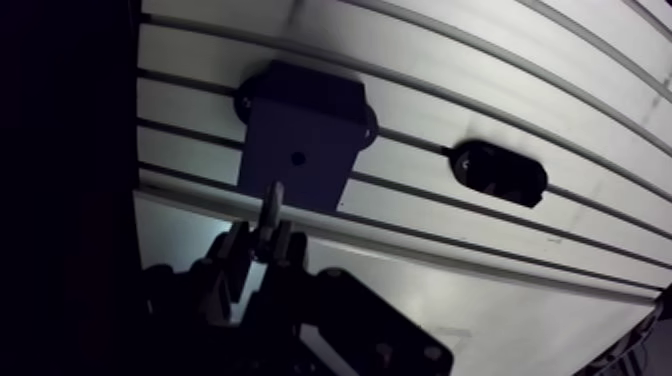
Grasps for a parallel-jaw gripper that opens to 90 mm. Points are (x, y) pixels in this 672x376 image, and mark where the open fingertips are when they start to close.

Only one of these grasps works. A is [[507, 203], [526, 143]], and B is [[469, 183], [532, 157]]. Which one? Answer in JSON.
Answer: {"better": "A", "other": "slips"}

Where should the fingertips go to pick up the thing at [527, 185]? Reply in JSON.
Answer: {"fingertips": [[486, 197], [516, 140]]}

